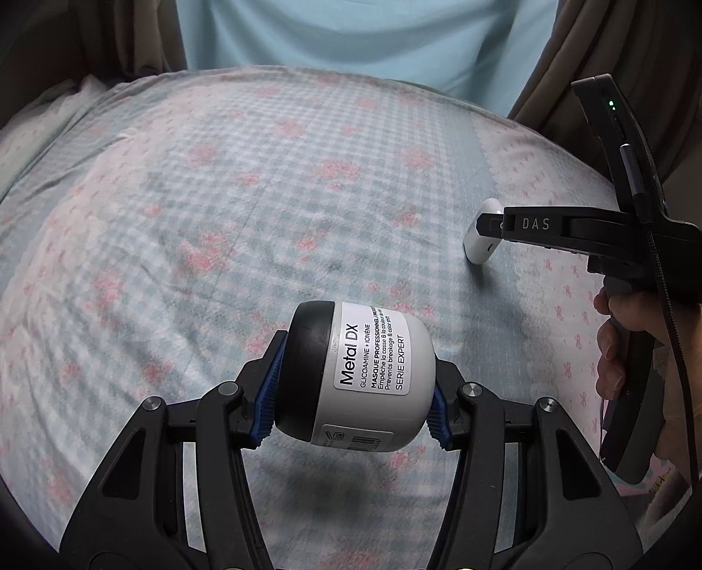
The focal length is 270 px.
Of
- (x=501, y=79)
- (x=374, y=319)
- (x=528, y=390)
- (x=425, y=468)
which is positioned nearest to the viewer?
(x=374, y=319)

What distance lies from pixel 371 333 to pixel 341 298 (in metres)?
0.118

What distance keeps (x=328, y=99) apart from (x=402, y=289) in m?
0.348

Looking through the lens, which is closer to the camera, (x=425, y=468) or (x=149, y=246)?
(x=425, y=468)

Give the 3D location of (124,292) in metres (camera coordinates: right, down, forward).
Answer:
(-0.187, 0.010, 0.168)

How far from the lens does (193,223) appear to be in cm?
21.2

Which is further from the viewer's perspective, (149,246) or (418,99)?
(418,99)

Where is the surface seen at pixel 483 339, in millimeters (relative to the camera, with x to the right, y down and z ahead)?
(106, 45, 197)

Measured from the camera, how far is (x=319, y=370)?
0.244 ft

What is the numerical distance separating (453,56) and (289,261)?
0.812 meters

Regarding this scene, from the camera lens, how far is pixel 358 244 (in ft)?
0.738

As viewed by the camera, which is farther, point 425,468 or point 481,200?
point 481,200

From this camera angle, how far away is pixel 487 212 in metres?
0.197

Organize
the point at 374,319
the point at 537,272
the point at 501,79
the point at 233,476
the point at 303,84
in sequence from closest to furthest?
the point at 233,476, the point at 374,319, the point at 537,272, the point at 303,84, the point at 501,79

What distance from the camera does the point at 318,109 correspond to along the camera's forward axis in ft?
1.125

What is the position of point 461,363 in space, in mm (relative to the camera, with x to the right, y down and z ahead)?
(82, 59, 184)

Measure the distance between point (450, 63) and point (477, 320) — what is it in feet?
2.619

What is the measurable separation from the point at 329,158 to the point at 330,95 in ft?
0.654

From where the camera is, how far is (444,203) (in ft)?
0.881

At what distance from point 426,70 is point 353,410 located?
0.887m

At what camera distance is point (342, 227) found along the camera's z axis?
23.1cm

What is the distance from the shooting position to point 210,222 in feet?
0.703

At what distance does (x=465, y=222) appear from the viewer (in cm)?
25.8
